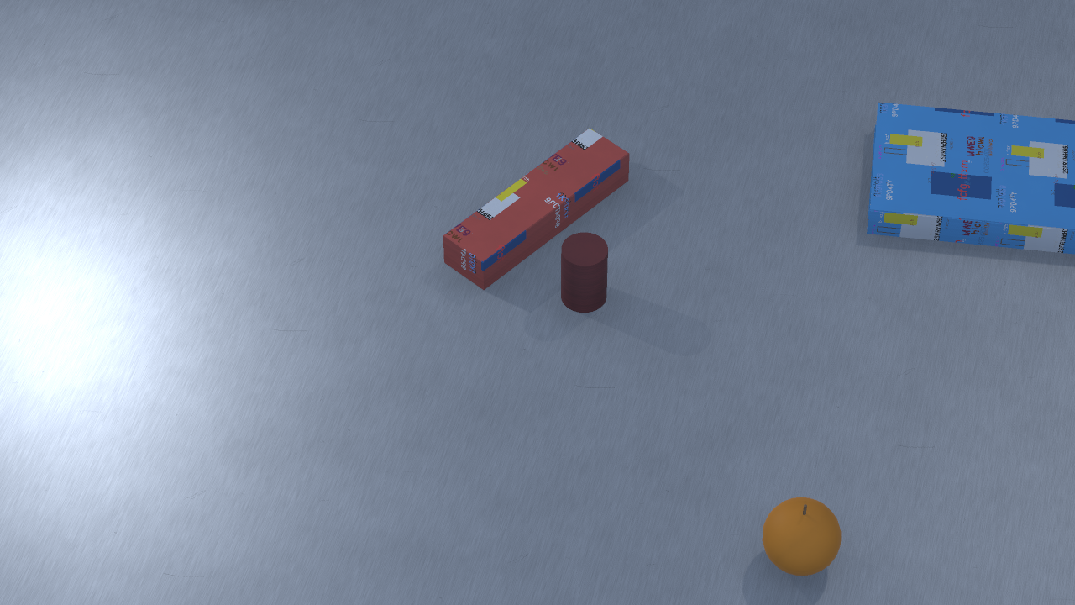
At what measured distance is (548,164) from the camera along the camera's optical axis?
229.4cm

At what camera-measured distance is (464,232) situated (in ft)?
7.34

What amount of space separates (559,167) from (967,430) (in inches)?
16.87

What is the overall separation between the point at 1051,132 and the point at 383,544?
2.381 ft

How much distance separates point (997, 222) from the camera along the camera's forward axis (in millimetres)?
2254

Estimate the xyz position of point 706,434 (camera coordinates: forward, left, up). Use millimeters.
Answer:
(2128, -138, -108)

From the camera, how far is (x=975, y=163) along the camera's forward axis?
7.555 ft

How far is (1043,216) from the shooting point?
2.26m

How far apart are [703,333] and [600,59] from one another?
1.162 feet

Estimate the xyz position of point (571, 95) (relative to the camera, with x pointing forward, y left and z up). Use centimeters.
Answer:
(240.6, -3.1, 19.0)

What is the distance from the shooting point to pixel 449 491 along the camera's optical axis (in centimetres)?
208.8

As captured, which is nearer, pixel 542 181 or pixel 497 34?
pixel 542 181

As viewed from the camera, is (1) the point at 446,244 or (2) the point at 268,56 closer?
(1) the point at 446,244

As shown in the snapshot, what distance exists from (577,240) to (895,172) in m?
0.30

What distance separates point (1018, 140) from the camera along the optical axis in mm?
2323

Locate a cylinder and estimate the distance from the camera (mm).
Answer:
(584, 272), 2185 mm

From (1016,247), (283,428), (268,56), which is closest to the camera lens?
(283,428)

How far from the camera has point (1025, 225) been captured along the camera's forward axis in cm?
225.2
